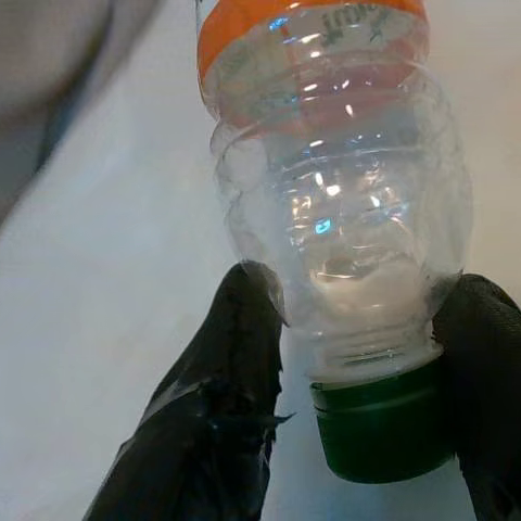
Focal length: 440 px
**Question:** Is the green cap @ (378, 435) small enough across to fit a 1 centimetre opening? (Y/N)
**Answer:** N

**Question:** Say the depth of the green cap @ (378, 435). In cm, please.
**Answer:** The depth is 7.6 centimetres.

